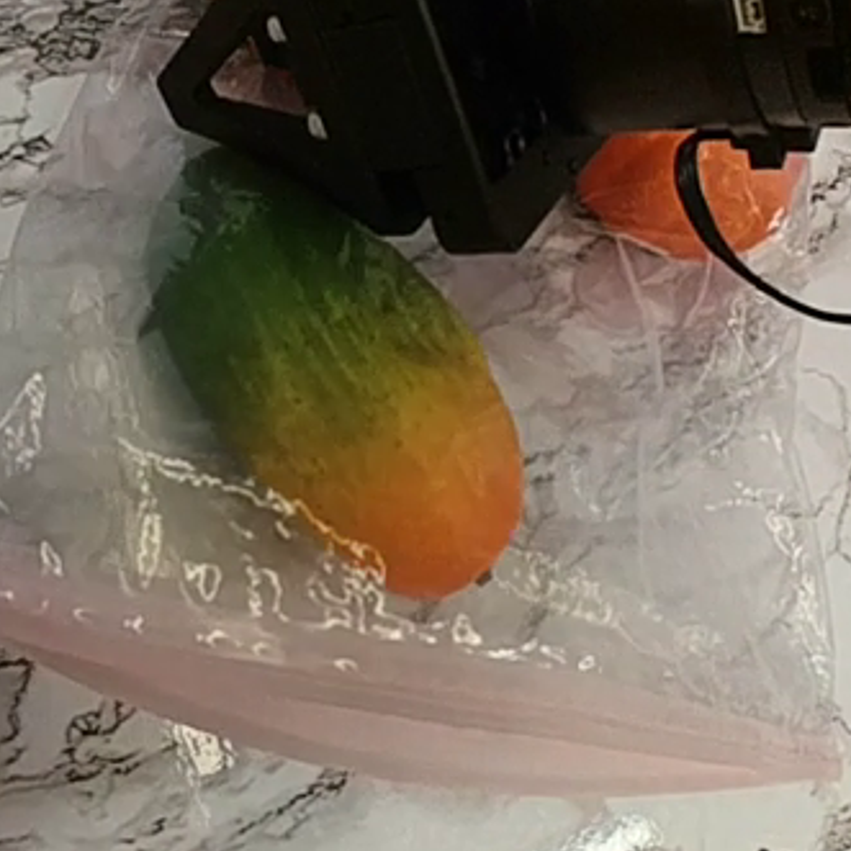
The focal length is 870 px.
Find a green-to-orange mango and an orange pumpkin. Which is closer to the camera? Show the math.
Green-to-orange mango: at (343, 384), depth: about 17.9 cm
Orange pumpkin: at (746, 206), depth: about 24.9 cm
Compare the depths: 17.9 < 24.9
Closer: green-to-orange mango
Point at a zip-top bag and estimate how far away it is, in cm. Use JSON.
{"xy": [615, 577], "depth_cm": 24.8}
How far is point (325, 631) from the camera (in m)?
0.212
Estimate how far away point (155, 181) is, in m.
0.224
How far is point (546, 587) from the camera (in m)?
0.239
